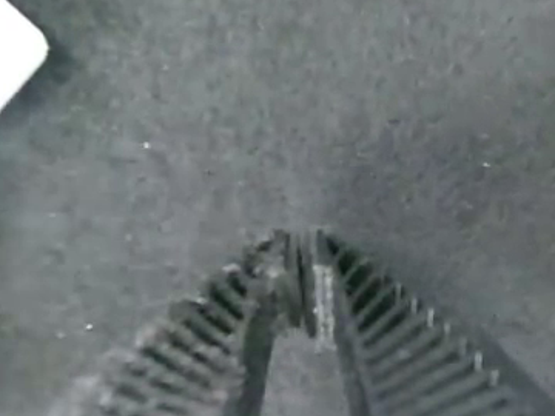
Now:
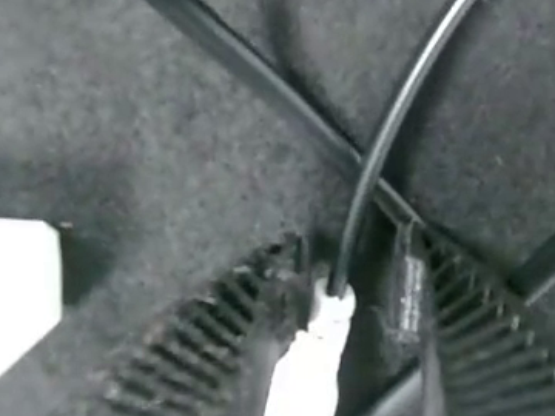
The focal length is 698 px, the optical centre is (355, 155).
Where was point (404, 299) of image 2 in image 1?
moved
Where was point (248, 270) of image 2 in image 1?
on the gripper
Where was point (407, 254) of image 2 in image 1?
moved
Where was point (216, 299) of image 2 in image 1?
on the gripper
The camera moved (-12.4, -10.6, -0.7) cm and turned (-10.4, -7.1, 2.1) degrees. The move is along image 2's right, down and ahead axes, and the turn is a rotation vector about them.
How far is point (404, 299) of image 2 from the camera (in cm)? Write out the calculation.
In image 1: it moved, so can't triangulate
Depth ≈ 11.1 cm
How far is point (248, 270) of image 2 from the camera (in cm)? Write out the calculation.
In image 1: it moves with the camera, so can't triangulate
Depth ≈ 11.3 cm
